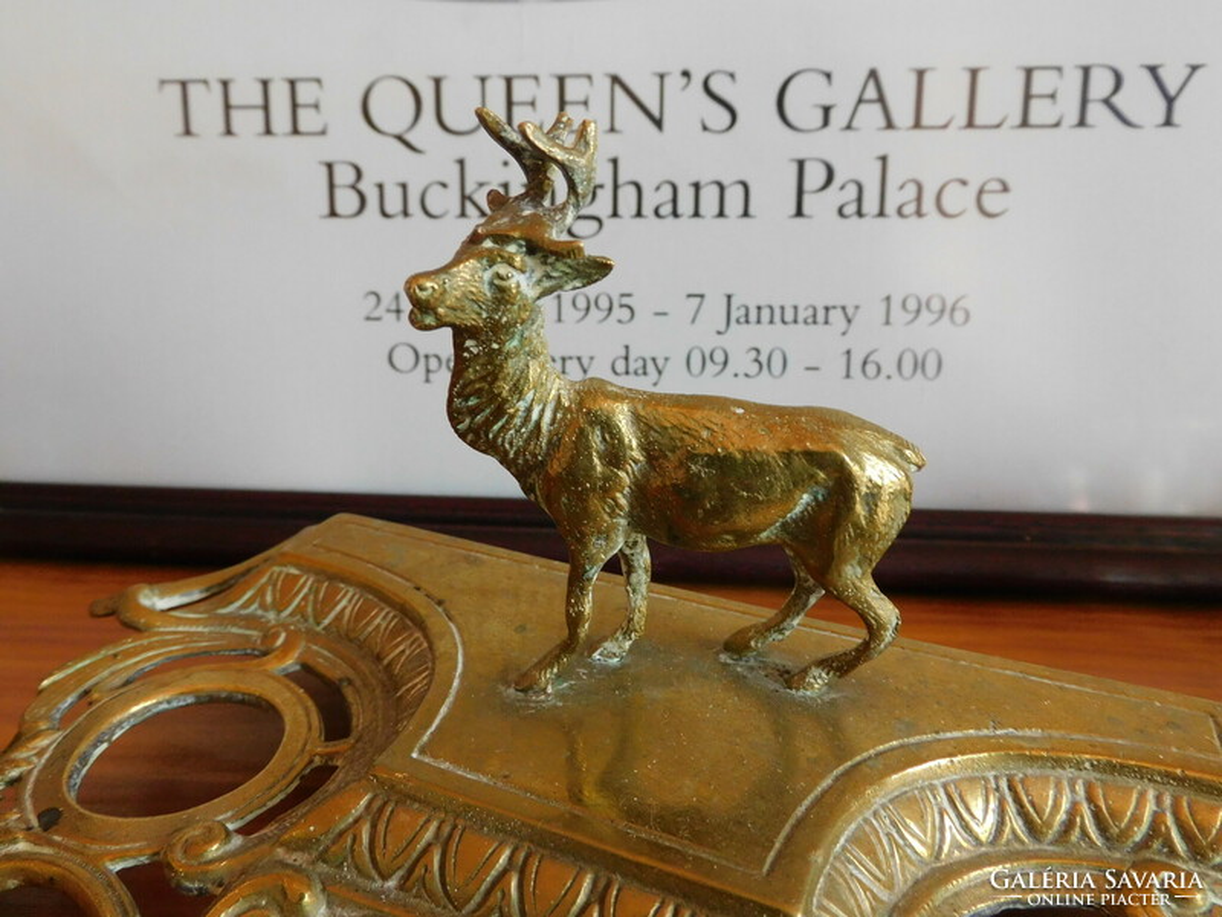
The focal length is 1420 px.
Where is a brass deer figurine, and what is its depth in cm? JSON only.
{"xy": [648, 434], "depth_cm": 21.7}
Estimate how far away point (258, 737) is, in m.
0.254
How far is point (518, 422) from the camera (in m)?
0.215
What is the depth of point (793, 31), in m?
0.303
